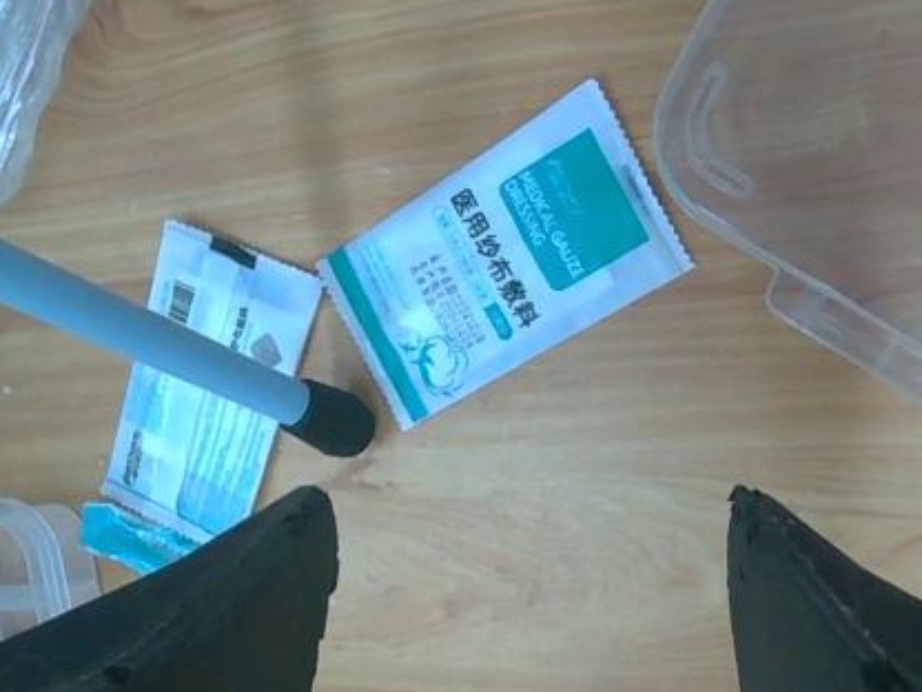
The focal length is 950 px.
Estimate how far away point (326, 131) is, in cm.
29.3
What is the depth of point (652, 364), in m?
0.271
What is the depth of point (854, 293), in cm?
25.2
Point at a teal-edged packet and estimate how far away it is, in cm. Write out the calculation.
Position in the image: (530, 245)
Edges: (355, 335), (644, 172)
Size in pixels = sqrt((644 - 355)^2 + (335 - 172)^2) = 332 px
Real size ≈ 10.2 cm
Distance = focal length * real size / size in pixels = 950 * 10.2 / 332 = 29.2 cm
